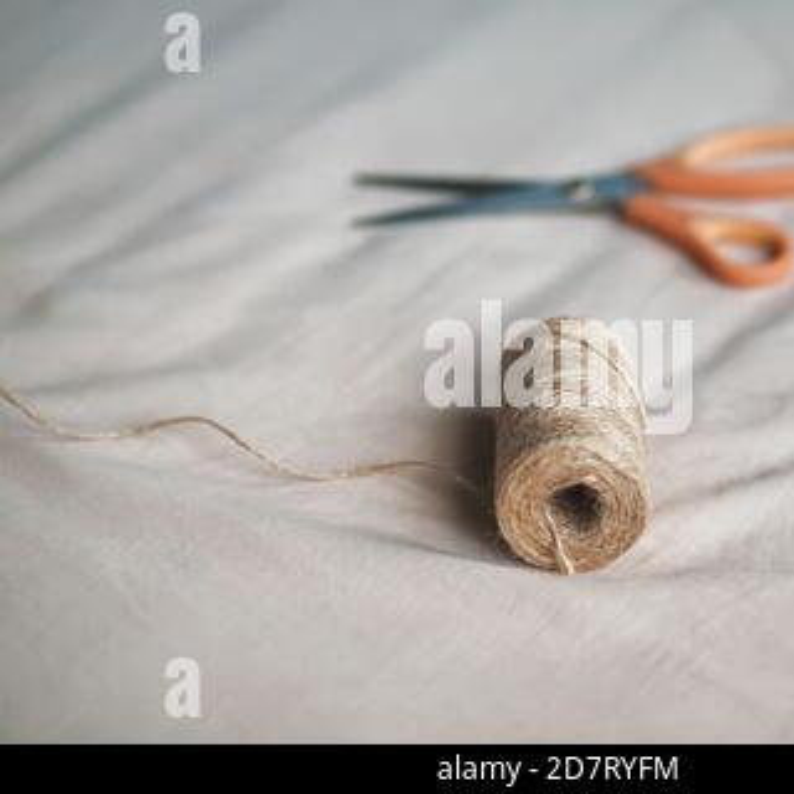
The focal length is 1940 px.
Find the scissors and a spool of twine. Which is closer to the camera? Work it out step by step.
Scissors: pixel (678, 182), depth ≈ 77.0 cm
Spool of twine: pixel (571, 450), depth ≈ 60.6 cm
Compare the depths: 60.6 < 77.0
Closer: spool of twine
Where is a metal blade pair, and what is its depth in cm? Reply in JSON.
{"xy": [499, 194], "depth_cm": 76.5}
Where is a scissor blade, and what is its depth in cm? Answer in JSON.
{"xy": [482, 207], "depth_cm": 76.0}
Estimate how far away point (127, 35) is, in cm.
84.4
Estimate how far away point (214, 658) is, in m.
0.600
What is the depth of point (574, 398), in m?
0.625
